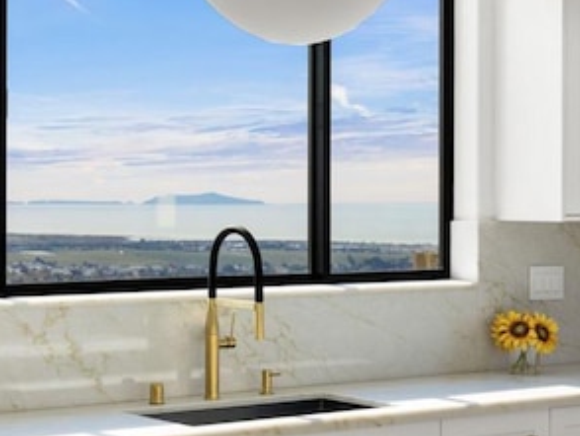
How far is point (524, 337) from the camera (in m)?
4.527
